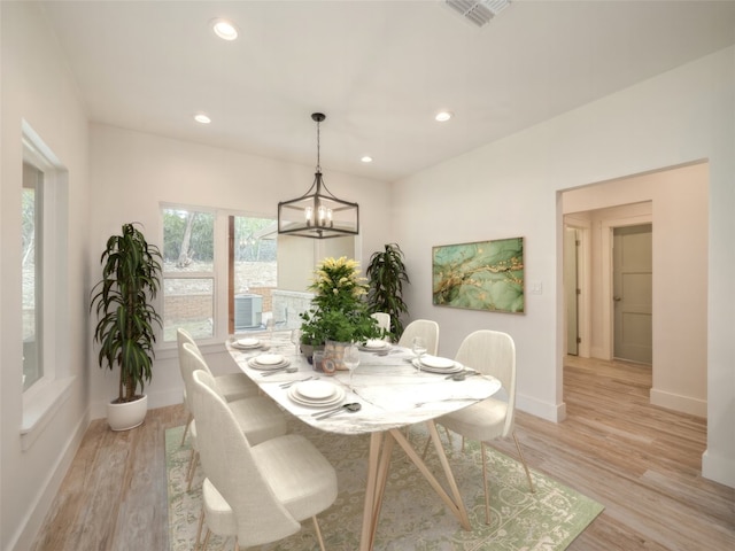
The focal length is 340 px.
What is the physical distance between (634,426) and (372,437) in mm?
2830

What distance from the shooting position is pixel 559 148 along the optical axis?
9.85ft

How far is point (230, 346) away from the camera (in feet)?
8.58

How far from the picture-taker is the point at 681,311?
3.35 m

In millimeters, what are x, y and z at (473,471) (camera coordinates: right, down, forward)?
(713, 1314, 2260)

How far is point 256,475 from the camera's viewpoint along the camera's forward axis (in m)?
1.08

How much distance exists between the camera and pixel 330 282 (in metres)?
2.19

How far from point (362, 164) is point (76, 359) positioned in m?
3.44

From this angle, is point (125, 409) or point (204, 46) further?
point (125, 409)

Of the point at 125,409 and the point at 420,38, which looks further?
the point at 125,409

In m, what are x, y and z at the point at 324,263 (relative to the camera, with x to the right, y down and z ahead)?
(-0.28, -0.08, 2.19)

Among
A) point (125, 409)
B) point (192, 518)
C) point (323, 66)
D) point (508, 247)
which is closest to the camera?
point (192, 518)

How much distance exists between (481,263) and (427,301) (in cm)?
99

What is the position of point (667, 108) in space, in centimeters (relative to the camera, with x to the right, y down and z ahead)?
(211, -118, 237)

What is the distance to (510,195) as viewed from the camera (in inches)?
135

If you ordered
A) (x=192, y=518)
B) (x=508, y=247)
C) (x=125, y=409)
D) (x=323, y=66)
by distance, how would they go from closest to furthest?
1. (x=192, y=518)
2. (x=323, y=66)
3. (x=125, y=409)
4. (x=508, y=247)

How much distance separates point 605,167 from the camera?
8.86ft

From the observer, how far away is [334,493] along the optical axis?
4.41 feet

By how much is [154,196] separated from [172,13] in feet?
6.53

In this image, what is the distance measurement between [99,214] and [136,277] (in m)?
0.86

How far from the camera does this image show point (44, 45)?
190 centimetres

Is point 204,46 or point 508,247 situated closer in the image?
point 204,46

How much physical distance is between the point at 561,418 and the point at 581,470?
0.84 metres
